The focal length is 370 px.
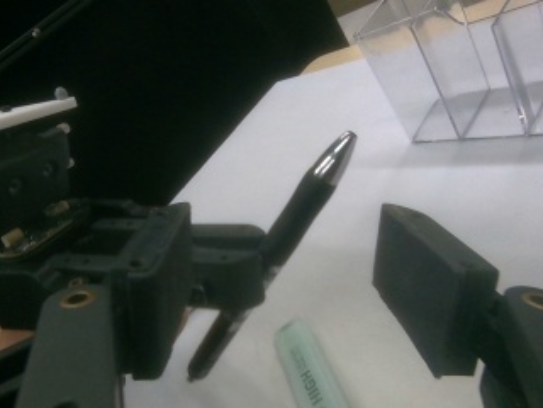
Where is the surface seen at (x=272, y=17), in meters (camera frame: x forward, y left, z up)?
(1.462, -0.002, 0.738)

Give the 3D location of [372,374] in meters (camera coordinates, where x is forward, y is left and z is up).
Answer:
(0.194, -0.052, -0.089)

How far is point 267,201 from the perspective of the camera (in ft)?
1.247

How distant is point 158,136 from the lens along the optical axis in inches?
49.92

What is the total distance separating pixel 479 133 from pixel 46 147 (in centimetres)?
27.0

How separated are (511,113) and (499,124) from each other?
0.013 m

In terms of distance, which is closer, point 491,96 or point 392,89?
point 491,96

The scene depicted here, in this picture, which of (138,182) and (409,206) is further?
(138,182)

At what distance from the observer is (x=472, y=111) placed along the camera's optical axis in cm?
25.2

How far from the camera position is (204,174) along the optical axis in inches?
20.88

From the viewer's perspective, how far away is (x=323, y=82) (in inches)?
20.28

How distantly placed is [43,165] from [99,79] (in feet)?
3.756

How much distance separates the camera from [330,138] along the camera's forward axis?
0.394 m

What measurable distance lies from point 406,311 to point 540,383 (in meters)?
0.038

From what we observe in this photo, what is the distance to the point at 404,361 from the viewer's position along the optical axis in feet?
0.625

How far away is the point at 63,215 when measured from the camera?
174 millimetres

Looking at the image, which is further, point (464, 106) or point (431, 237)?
point (464, 106)

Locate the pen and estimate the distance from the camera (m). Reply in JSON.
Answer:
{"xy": [306, 204], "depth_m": 0.124}
